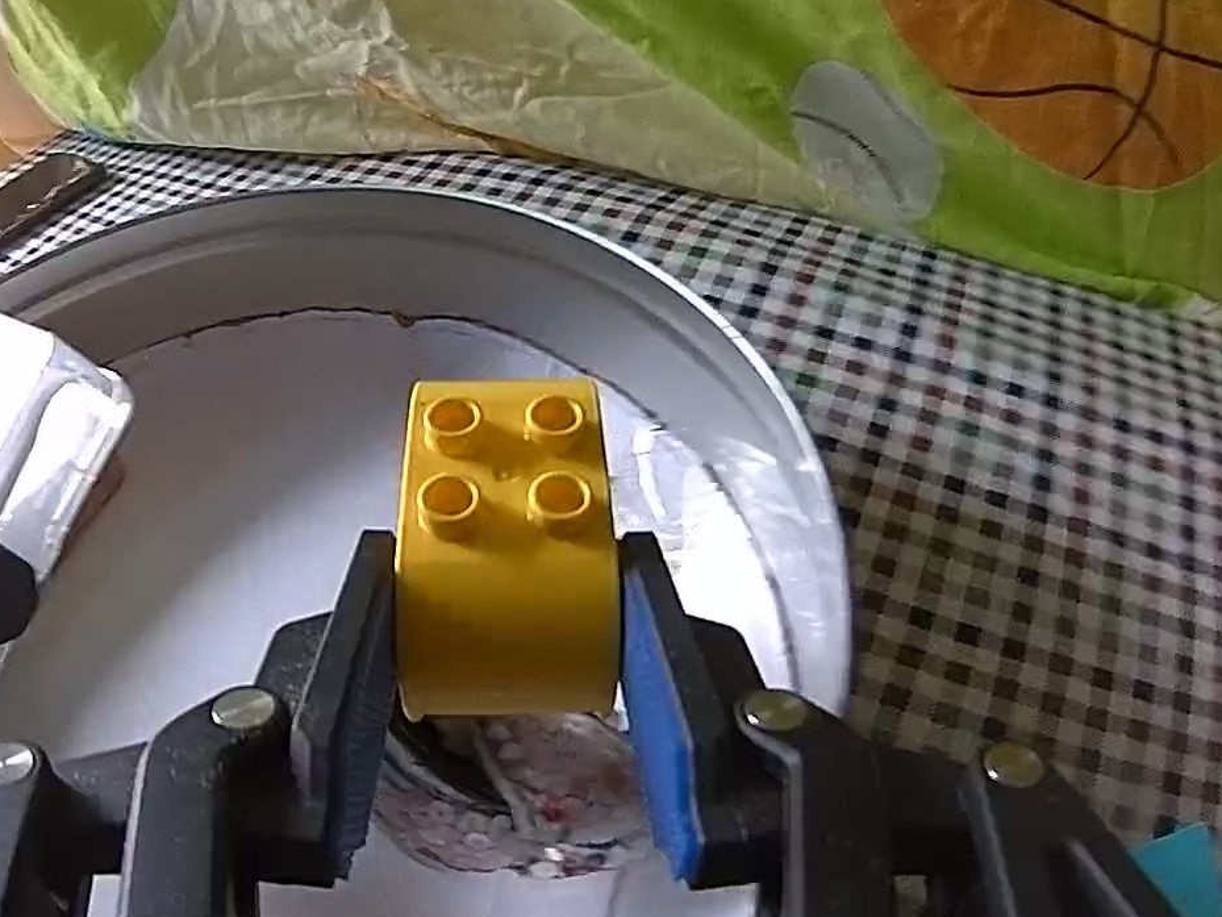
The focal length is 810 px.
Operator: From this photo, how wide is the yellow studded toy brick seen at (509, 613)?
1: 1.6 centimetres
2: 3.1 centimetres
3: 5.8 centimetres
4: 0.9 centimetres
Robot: 2: 3.1 centimetres
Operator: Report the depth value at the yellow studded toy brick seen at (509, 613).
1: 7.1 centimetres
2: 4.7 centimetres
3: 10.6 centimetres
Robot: 3: 10.6 centimetres
